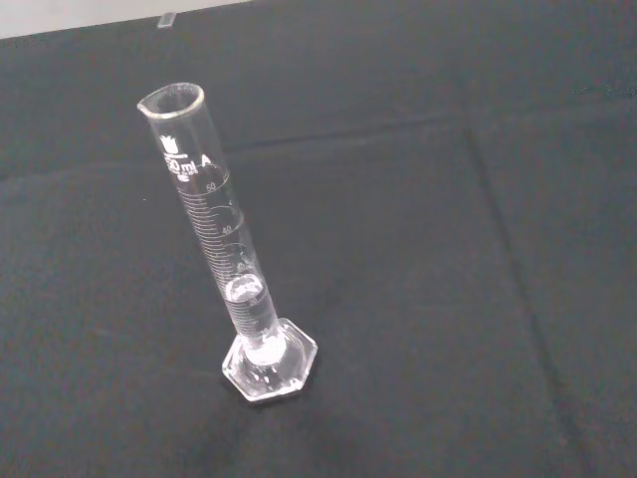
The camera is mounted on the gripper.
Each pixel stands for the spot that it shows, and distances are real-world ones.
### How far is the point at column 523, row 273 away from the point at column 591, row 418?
11.2 cm

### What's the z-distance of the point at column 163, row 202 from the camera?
53.8 cm

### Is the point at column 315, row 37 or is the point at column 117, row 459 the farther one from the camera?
The point at column 315, row 37

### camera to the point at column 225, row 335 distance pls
42.0 cm

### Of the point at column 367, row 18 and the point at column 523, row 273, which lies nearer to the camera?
The point at column 523, row 273

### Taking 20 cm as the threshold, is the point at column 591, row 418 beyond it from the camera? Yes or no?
Yes

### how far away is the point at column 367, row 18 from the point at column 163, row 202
36.6 cm

